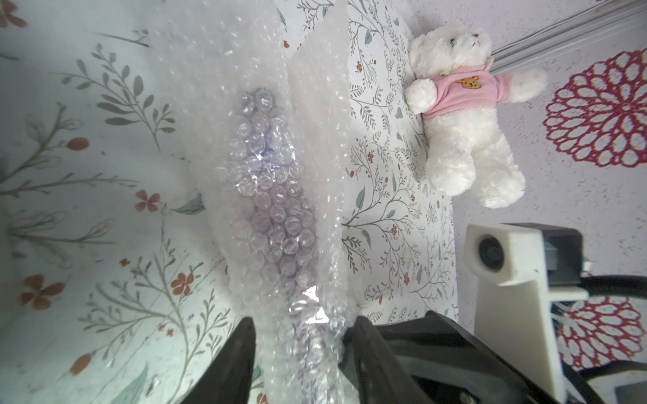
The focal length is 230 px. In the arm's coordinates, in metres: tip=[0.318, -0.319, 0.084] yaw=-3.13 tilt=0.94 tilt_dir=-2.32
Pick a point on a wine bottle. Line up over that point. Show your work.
Wine bottle: at (277, 196)
Spot straight below the gripper: (264, 310)
Gap right in the image ≈ 0.000 m
Gap up in the image ≈ 0.056 m
Image right, in the arm's axes = (cos(yaw), sin(yaw)) = (cos(-3.13), sin(-3.13)) = (-1.000, -0.012)
Image up, in the arm's axes = (-sin(yaw), cos(yaw)) = (0.012, -1.000)
Move = gap right × image right + gap up × image up = 0.000 × (-1.000, -0.012) + 0.056 × (0.012, -1.000) = (0.001, -0.056) m
Goal = tip + move = (0.318, -0.319) + (0.001, -0.056) = (0.319, -0.375) m
Length of the move = √(0.001² + (-0.056)²) = 0.056 m
Lined up before the move (within 0.02 m)? 0.056 ≥ 0.02, so no
